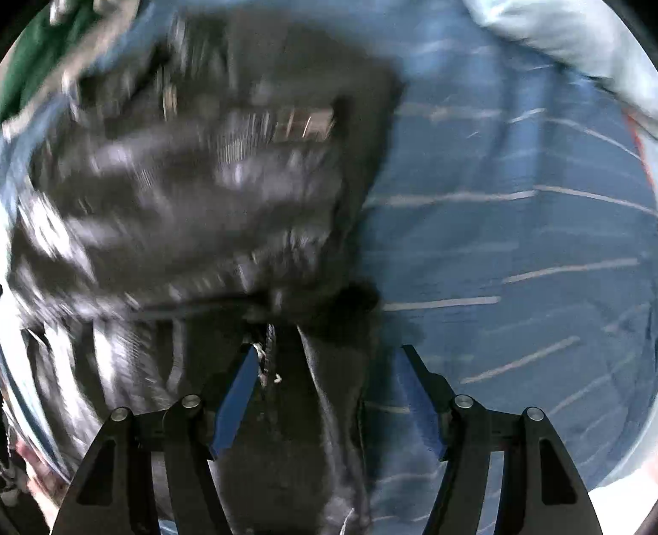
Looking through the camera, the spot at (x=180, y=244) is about 12.1 cm away.
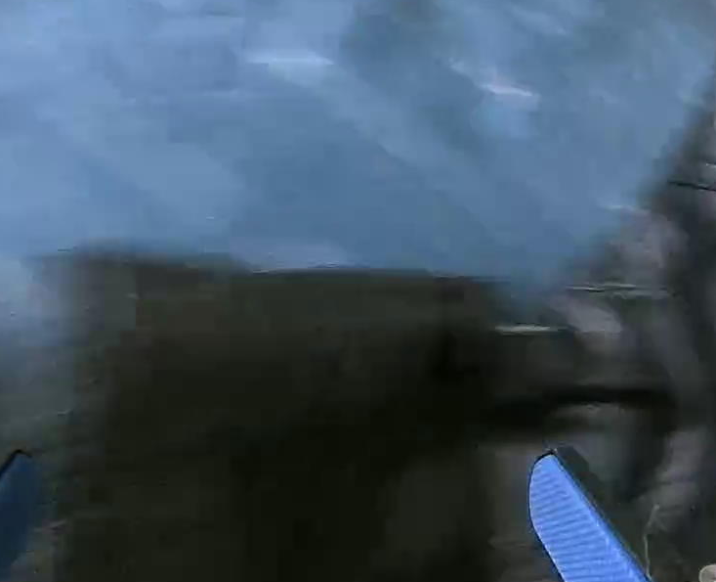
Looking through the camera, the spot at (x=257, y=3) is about 23.2 cm away.
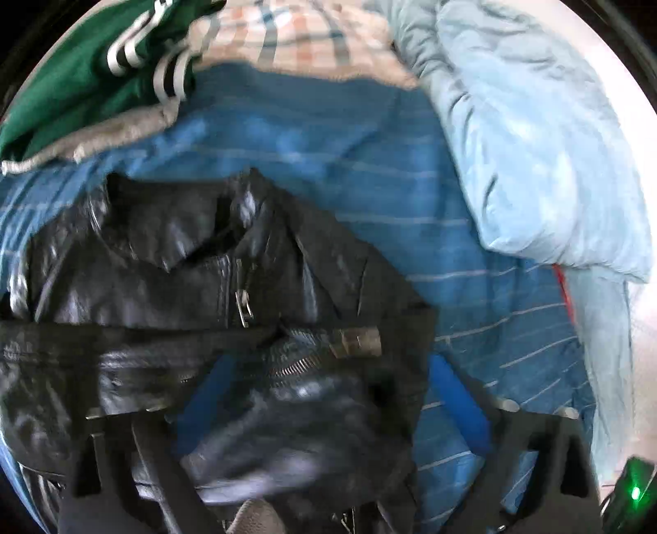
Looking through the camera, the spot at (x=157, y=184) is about 18.6 cm away.
